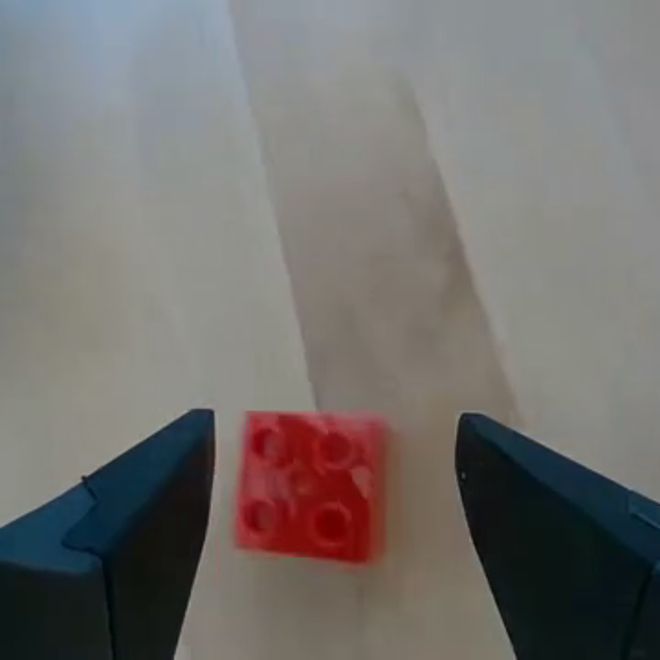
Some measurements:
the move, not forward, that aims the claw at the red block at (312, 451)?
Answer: 0.1in left and 0.8in down, then it's aligned.
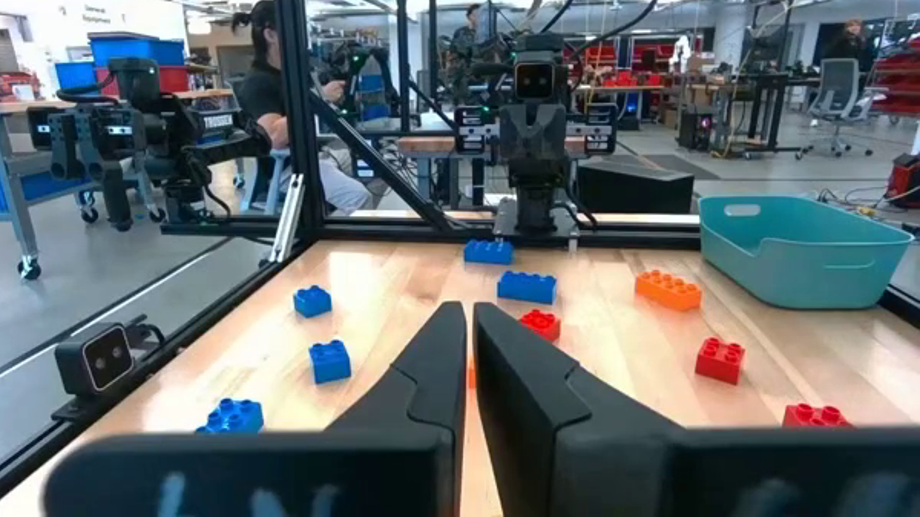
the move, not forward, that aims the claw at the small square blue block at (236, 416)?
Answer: 6.0in left and 7.7in down, then it's aligned.
